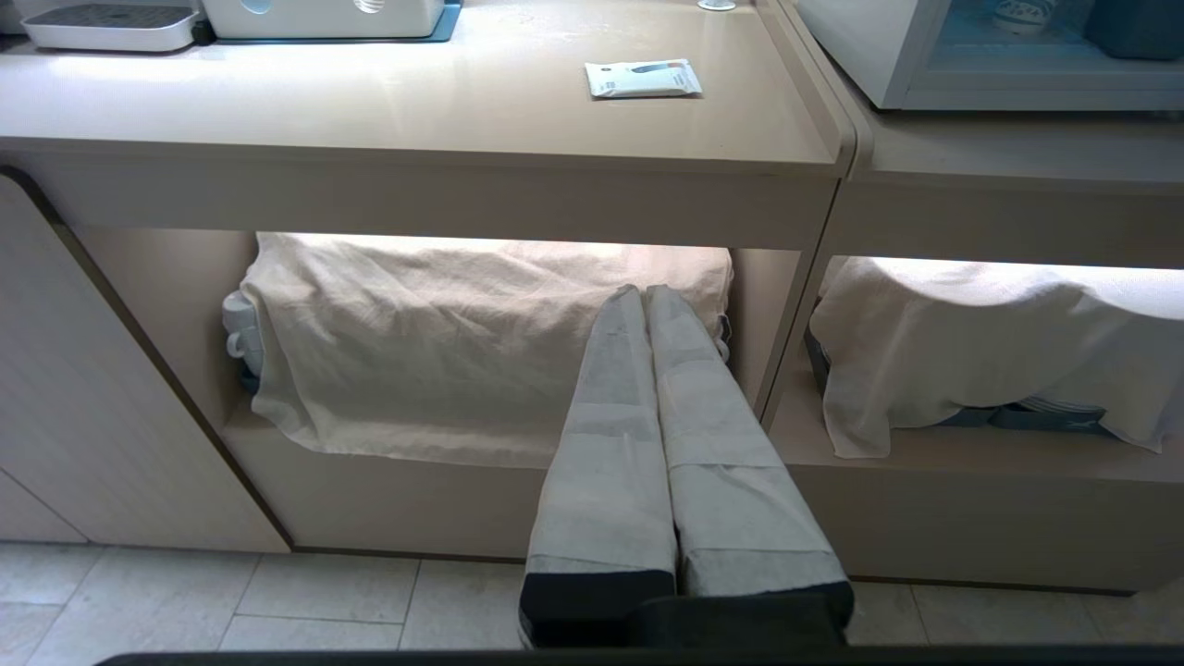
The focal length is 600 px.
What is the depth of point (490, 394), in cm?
92.1
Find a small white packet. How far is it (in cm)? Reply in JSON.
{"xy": [663, 77], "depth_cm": 68.4}
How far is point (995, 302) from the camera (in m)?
0.81
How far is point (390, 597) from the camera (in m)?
1.16
